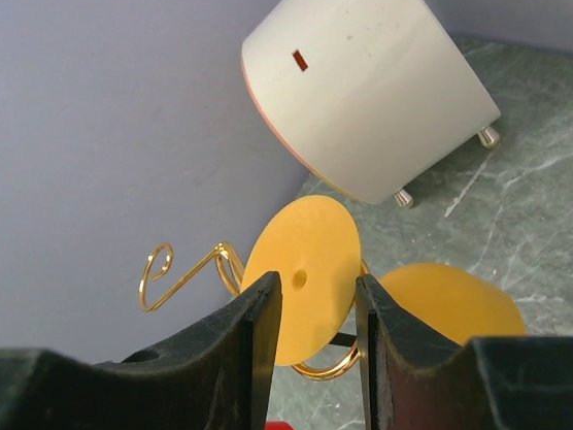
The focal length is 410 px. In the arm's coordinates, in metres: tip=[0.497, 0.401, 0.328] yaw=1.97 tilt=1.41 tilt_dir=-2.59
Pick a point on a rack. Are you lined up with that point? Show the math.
Rack: pixel (187, 278)
Where the gripper would land if lowered vertically: (351, 286)
Offset right in the picture ≈ -0.152 m
Offset up in the picture ≈ 0.043 m
Picture right, in the arm's axes = (cos(yaw), sin(yaw)) = (cos(1.97), sin(1.97)) = (-0.389, 0.921)
Picture up, in the arm's axes = (-sin(yaw), cos(yaw)) = (-0.921, -0.389)
Move = offset right × picture right + offset up × picture up = -0.152 × (-0.389, 0.921) + 0.043 × (-0.921, -0.389) = (0.020, -0.157) m
New position = tip + move = (0.497, 0.401) + (0.020, -0.157) = (0.517, 0.244) m
Distance to move = √(0.020² + (-0.157)²) = 0.158 m
Lined up (within 0.02 m)? 0.158 ≥ 0.02, so no
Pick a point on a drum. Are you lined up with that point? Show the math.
Drum: pixel (367, 90)
Where the gripper would land if lowered vertically: (351, 286)
Offset right in the picture ≈ -0.055 m (measured parallel to the ground, though from here the point appears right of the landing spot)
Offset up in the picture ≈ 0.213 m
Picture right, in the arm's axes = (cos(yaw), sin(yaw)) = (cos(1.97), sin(1.97)) = (-0.389, 0.921)
Picture up, in the arm's axes = (-sin(yaw), cos(yaw)) = (-0.921, -0.389)
Move = offset right × picture right + offset up × picture up = -0.055 × (-0.389, 0.921) + 0.213 × (-0.921, -0.389) = (-0.175, -0.134) m
New position = tip + move = (0.497, 0.401) + (-0.175, -0.134) = (0.322, 0.267) m
Distance to move = √((-0.175)² + (-0.134)²) = 0.220 m
Lined up (within 0.02 m)? 0.220 ≥ 0.02, so no
